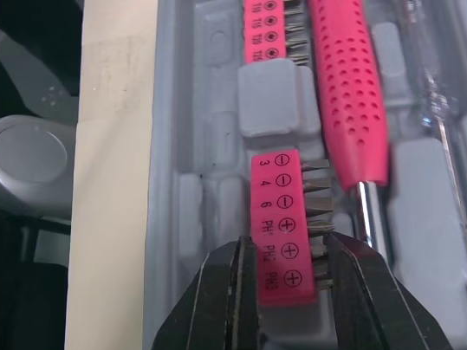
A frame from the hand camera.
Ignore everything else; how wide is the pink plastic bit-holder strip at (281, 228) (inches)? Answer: My estimate is 0.7 inches.
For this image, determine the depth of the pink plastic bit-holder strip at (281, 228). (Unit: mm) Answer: The pink plastic bit-holder strip at (281, 228) sits about 102 millimetres away.
